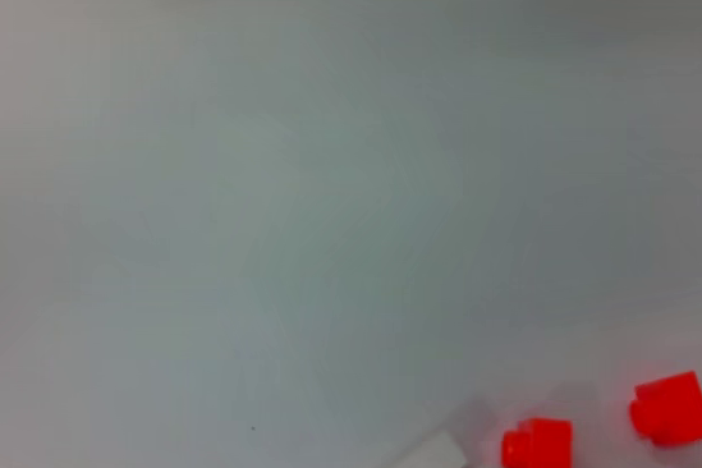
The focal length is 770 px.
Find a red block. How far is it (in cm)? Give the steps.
Location: (536, 449)
Edge pixels: (501, 452), (570, 454)
Span in the image = sqrt((570 - 501)^2 + (454 - 452)^2) = 69 px
True span ≈ 1.6 cm
Depth = focal length * true span / span in the image = 770 * 1.6 / 69 = 17.9 cm
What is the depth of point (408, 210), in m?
0.214
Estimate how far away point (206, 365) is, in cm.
20.5
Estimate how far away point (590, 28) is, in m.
0.226
